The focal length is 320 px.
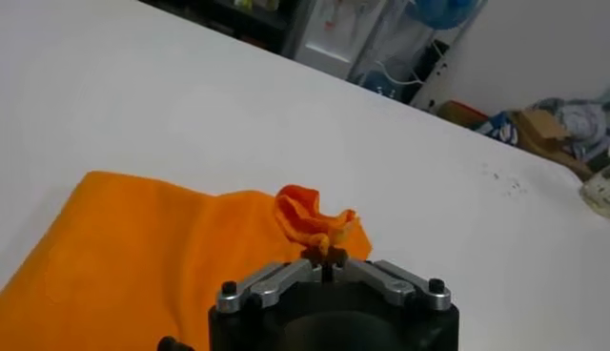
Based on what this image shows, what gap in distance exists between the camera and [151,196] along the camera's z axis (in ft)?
0.964

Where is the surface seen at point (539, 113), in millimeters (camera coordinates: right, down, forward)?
(1553, -440, 2061)

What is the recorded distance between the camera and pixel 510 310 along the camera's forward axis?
388mm

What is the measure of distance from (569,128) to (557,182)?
1.729 metres

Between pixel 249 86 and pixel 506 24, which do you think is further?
pixel 506 24

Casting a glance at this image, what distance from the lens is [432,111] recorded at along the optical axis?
2169 millimetres

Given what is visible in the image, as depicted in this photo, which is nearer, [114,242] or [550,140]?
[114,242]

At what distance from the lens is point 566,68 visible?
6.378 ft

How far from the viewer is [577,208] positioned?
66.6cm

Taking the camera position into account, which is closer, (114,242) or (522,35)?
(114,242)

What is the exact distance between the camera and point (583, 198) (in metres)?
0.701

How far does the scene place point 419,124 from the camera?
0.641 m

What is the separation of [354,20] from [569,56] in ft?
4.754

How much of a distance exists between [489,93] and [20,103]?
238.3 centimetres

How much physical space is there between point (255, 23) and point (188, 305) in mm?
1555

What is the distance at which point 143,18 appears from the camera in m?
0.512

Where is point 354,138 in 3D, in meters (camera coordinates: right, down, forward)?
(0.079, -0.068, 0.511)

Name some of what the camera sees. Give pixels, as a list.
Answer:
- orange fabric (319, 223)
